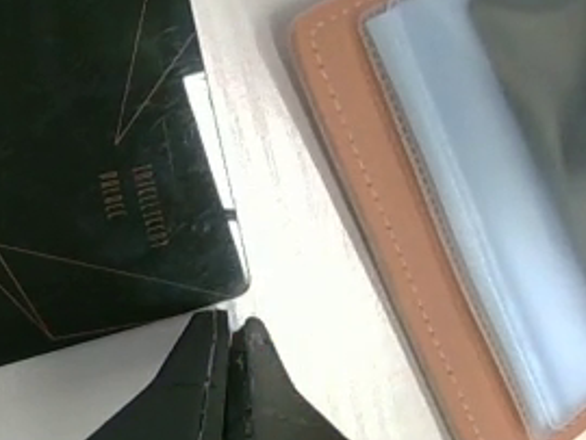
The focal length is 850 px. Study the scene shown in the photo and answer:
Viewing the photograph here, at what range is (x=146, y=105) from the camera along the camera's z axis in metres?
0.144

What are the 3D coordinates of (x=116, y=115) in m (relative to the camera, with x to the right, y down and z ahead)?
(-0.030, -0.018, 0.142)

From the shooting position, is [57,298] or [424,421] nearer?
[57,298]

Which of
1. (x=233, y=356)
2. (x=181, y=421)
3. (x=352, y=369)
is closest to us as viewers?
(x=181, y=421)

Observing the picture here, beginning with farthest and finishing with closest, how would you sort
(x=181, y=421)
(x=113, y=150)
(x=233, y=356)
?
(x=113, y=150)
(x=233, y=356)
(x=181, y=421)

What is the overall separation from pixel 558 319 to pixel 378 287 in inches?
1.61

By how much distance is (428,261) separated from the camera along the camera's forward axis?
6.55 inches

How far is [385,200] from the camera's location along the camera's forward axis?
0.162m

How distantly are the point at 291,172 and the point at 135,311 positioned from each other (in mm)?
38

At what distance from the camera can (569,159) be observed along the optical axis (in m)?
0.173

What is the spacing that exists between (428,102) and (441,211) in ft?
0.069

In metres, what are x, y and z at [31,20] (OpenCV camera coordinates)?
(-0.043, -0.033, 0.136)

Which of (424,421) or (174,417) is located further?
(424,421)

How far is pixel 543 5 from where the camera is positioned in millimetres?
168

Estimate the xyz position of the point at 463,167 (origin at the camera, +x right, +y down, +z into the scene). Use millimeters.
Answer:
(32, -10, 166)

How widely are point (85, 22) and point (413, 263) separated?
75mm

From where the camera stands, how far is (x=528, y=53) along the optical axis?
0.552 ft

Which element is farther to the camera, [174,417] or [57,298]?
[57,298]

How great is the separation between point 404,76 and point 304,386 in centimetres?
6.0

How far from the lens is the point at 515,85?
6.60 inches

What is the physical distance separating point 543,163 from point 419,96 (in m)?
0.030

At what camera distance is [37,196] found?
13.7 centimetres

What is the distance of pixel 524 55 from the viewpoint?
0.168m
